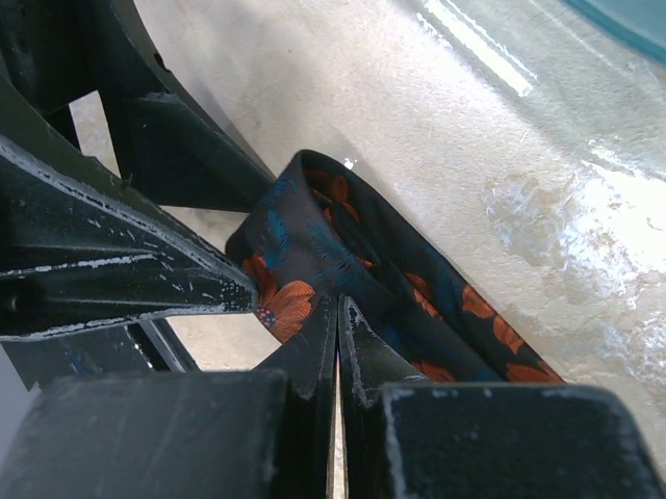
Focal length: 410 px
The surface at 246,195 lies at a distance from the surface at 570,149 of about 14 cm.
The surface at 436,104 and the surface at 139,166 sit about 13 cm from each other.
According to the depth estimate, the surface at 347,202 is 18 cm from the camera.
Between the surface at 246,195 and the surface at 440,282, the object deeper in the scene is the surface at 246,195.
